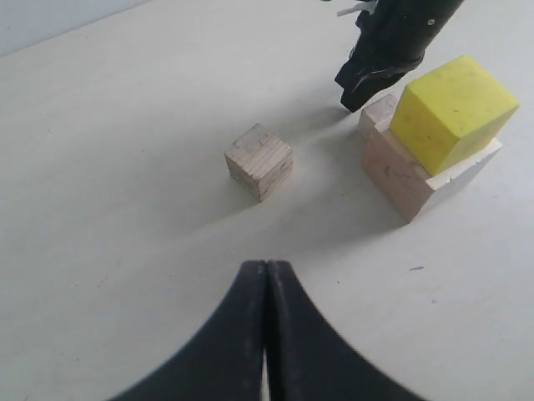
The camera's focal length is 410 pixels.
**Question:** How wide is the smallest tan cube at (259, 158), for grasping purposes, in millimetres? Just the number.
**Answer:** 64

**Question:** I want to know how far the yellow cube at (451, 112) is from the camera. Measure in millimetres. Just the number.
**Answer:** 308

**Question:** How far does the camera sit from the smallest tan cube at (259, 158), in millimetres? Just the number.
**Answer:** 403

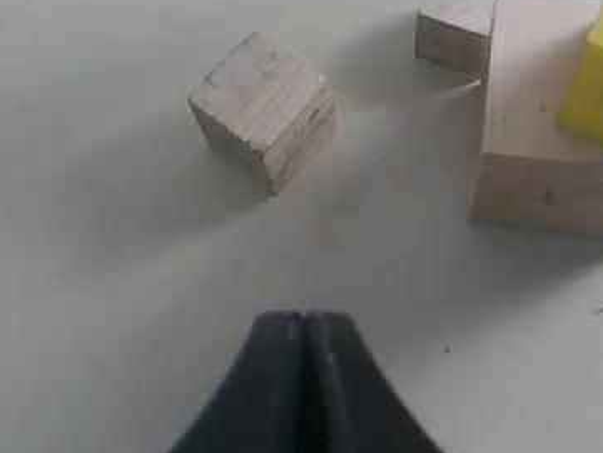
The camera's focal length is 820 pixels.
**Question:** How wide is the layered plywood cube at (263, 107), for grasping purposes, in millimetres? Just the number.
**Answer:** 65

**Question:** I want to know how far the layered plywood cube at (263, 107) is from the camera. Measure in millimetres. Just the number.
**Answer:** 385

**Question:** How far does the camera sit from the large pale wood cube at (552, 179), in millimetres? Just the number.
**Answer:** 343

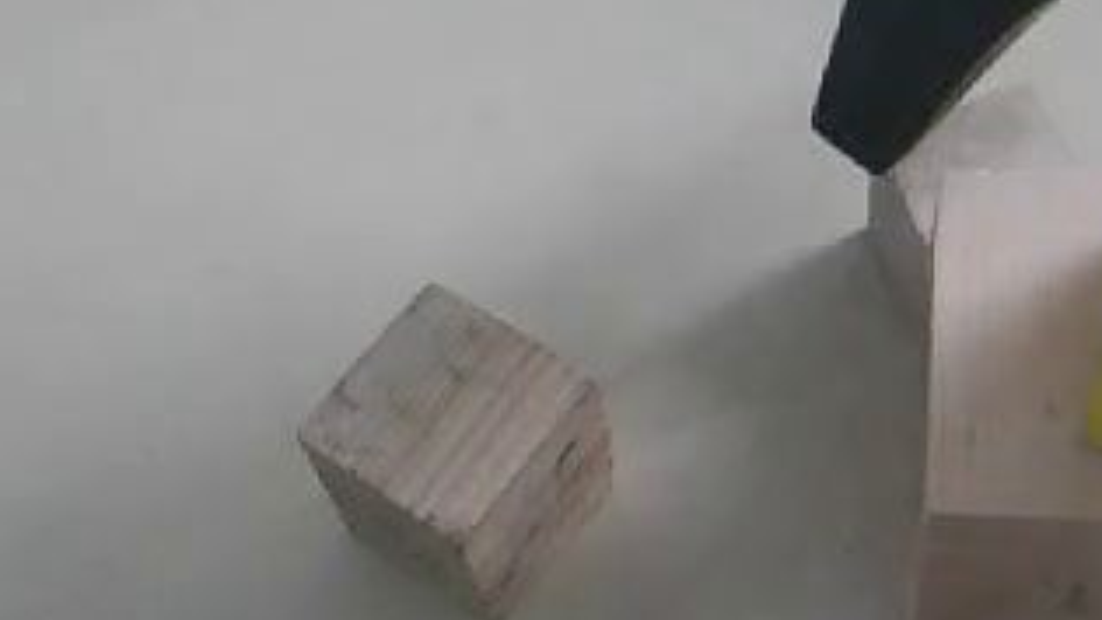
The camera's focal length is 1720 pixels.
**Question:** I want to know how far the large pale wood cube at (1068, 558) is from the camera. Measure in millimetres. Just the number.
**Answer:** 336

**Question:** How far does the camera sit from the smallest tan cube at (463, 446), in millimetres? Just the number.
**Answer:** 380

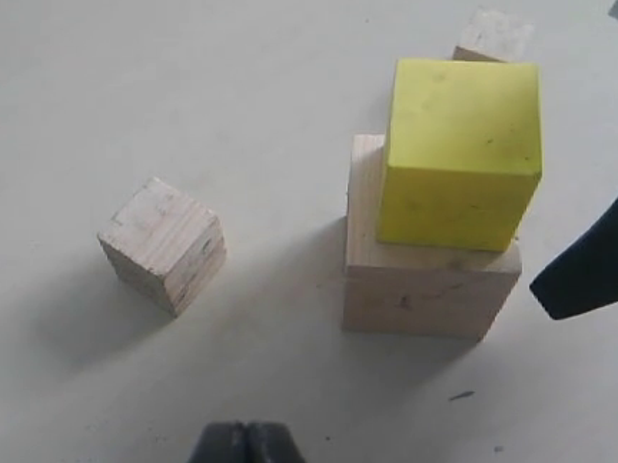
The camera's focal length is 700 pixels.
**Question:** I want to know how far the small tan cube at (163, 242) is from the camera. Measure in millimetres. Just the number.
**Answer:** 385

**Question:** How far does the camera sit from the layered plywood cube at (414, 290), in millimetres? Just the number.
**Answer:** 352

